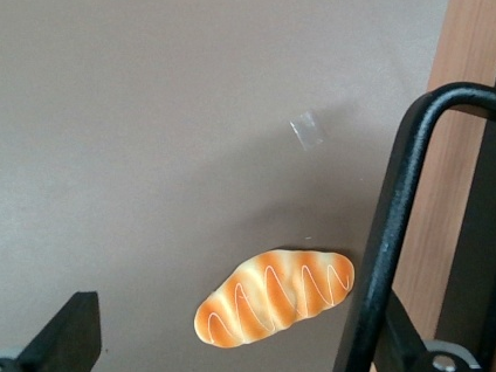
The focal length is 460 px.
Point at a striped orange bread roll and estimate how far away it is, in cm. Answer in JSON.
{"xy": [273, 297], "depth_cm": 36.2}
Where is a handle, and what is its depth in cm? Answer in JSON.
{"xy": [406, 218], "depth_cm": 12.9}
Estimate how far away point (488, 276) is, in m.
0.136
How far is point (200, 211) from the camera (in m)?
0.394
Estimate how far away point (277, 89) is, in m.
0.406
